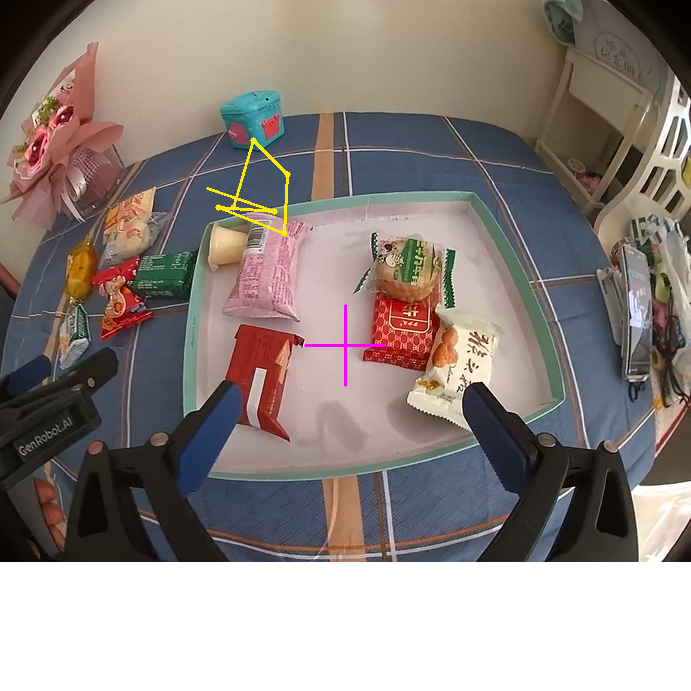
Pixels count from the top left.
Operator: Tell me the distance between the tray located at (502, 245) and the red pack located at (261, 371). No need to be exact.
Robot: It's about 24 cm.
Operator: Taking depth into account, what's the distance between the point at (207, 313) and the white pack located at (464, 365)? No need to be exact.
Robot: Somewhere around 22 cm.
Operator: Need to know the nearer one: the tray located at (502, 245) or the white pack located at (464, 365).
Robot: The white pack is closer to the camera.
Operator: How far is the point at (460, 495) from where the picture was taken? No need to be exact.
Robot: It's 15 cm away.
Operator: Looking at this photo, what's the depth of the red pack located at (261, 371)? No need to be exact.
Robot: It's about 17 cm away.
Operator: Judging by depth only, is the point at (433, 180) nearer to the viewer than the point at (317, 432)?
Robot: No.
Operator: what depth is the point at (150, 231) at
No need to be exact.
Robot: About 24 cm from the camera.
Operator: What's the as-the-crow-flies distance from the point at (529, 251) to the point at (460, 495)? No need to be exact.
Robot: 26 cm
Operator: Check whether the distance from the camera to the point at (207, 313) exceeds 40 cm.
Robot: No.
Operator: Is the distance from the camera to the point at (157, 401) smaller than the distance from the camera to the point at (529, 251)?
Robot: Yes.
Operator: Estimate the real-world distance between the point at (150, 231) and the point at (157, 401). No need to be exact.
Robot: Around 20 cm, point to point.
